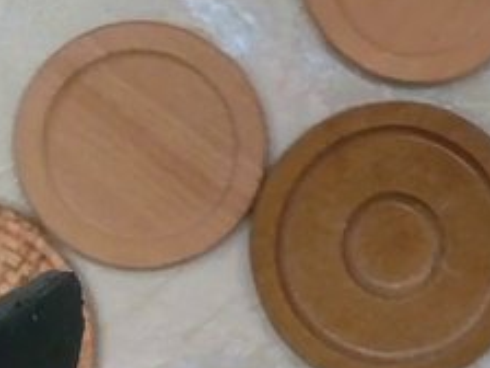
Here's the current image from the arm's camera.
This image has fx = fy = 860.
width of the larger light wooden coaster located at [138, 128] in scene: 89mm
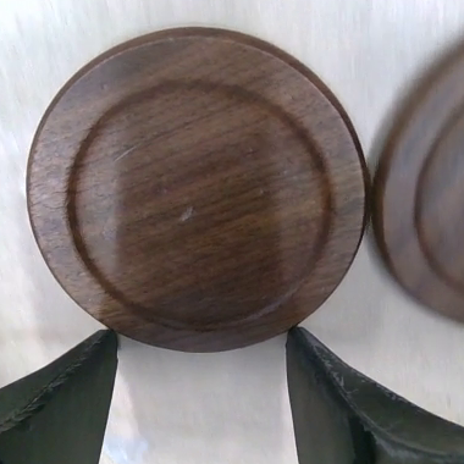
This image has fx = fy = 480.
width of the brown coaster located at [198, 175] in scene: 88mm
